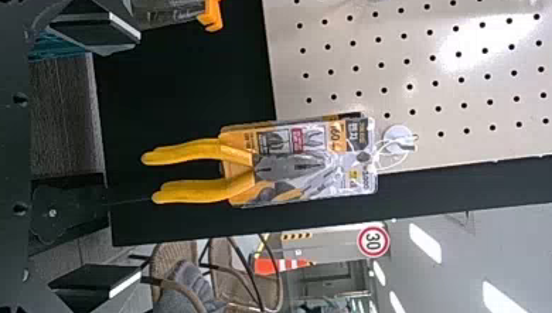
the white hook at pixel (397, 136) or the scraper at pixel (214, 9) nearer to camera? the scraper
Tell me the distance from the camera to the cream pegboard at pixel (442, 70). 13.4 inches
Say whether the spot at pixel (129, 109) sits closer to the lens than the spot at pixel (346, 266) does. yes
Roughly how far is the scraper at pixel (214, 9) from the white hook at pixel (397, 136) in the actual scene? 9.3 inches
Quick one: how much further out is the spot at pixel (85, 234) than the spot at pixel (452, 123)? 4.6 inches
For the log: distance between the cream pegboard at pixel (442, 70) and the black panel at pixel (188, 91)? 12.7 inches
